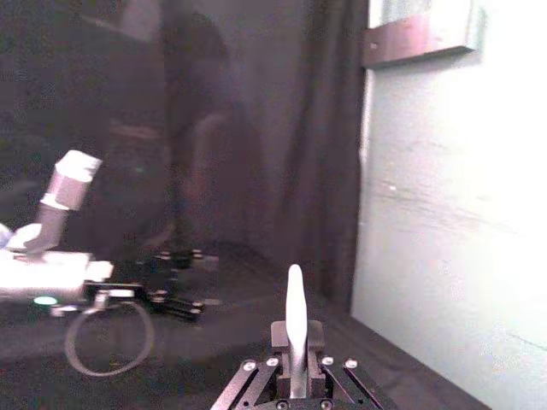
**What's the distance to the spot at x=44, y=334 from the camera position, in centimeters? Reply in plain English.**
The distance from the camera to the spot at x=44, y=334 is 46.5 cm.

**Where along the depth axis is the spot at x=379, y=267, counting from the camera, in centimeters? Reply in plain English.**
The z-distance from the camera to the spot at x=379, y=267 is 90.0 cm.

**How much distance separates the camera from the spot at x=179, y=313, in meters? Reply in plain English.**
The depth of the spot at x=179, y=313 is 0.376 m.

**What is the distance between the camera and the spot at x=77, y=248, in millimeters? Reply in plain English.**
In camera coordinates, the spot at x=77, y=248 has a depth of 789 mm.

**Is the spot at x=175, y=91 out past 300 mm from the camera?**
yep

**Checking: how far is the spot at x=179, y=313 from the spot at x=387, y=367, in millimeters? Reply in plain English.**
A string stretched from the spot at x=179, y=313 to the spot at x=387, y=367 would measure 276 mm.

